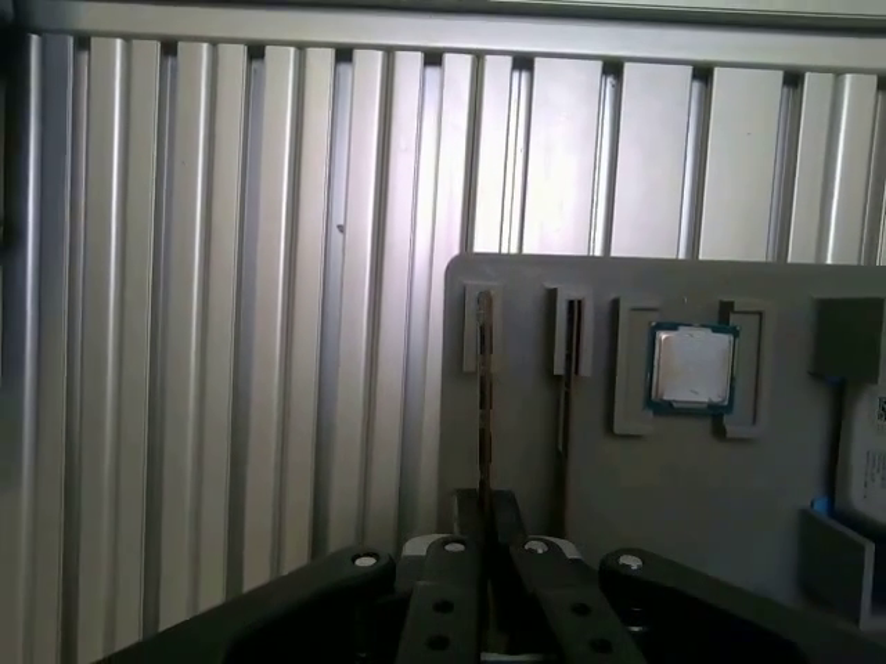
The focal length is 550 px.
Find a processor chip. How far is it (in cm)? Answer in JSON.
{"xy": [692, 367], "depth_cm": 22.6}
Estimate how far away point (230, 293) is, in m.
0.248
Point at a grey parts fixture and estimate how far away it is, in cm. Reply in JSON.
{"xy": [623, 512], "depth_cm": 24.1}
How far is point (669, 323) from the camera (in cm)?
22.8
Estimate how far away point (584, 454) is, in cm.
24.0
